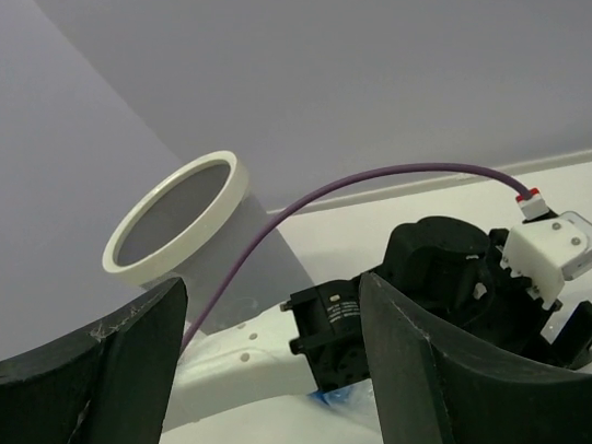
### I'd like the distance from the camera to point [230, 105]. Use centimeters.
Around 87.4 cm.

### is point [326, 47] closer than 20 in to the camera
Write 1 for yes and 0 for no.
0

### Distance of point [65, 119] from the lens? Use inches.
Maybe 33.5 in.

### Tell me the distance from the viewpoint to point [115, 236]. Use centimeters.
65.9 cm or so.

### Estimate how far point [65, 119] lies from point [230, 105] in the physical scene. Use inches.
It's about 13.0 in.

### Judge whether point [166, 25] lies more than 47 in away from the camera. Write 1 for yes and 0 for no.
0

